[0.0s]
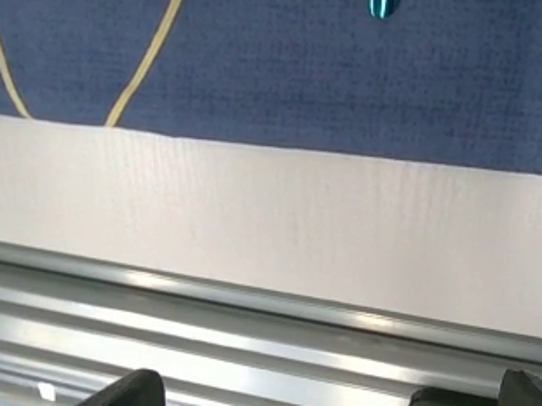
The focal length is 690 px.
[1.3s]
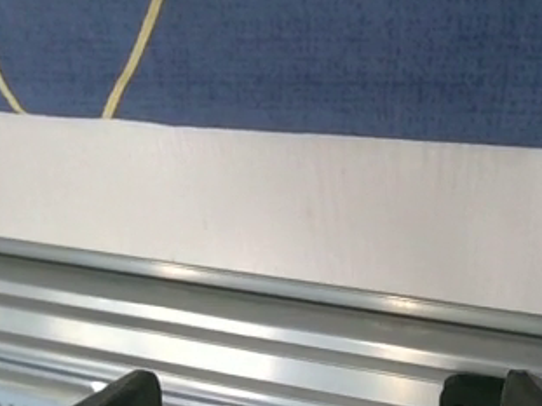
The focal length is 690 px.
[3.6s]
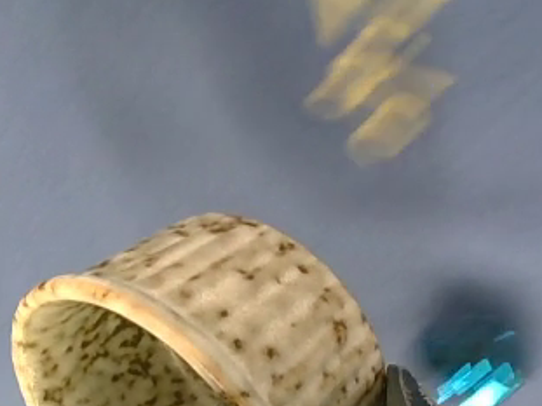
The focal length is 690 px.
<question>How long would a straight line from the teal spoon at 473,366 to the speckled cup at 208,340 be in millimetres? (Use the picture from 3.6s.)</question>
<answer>Roughly 152 millimeters</answer>
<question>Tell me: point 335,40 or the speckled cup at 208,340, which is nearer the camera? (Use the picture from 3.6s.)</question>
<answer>The speckled cup at 208,340</answer>
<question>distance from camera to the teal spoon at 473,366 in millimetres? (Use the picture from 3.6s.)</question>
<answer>Roughly 228 millimeters</answer>
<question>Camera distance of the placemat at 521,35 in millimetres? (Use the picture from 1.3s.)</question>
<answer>Roughly 224 millimeters</answer>
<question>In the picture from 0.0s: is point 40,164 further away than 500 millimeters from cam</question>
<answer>No</answer>
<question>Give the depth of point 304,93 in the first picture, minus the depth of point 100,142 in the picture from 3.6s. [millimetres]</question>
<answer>44 millimeters</answer>
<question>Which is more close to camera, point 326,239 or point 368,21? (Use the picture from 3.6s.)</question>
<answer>Point 368,21</answer>
